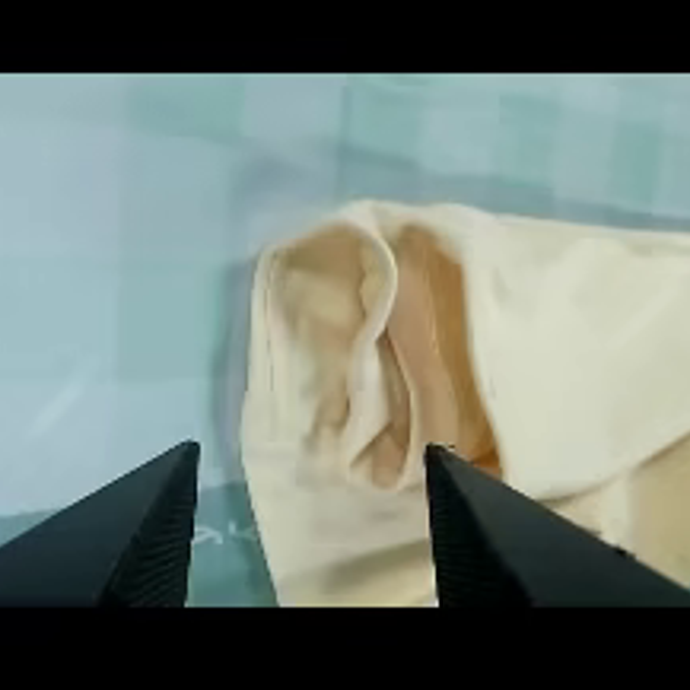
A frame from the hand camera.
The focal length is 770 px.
Question: How far from the camera would you say the surface at (345, 306) is? Round it. Write numbers in words.
Answer: twenty-eight centimetres

Question: Camera-to-surface at (93, 519) range? Round it. Write numbers in words.
Answer: nine centimetres

Question: Could you work out the distance between the surface at (345, 306) and the surface at (93, 519)? Round it. Write numbers in words.
Answer: twenty centimetres

